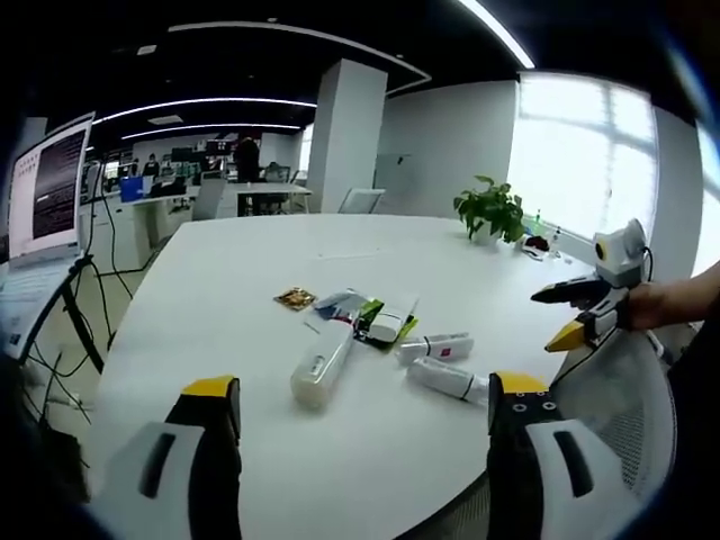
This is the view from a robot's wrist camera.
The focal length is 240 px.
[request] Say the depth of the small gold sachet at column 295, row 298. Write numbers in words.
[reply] forty-three centimetres
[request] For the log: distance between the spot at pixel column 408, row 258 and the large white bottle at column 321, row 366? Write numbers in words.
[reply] fifty-five centimetres
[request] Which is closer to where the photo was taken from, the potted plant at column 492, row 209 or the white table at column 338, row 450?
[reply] the white table
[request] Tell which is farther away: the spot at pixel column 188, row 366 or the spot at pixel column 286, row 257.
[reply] the spot at pixel column 286, row 257
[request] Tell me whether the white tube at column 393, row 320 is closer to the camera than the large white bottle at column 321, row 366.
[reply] no
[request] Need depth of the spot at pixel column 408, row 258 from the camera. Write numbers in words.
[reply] seventy-four centimetres
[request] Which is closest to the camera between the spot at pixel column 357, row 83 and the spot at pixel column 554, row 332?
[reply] the spot at pixel column 554, row 332
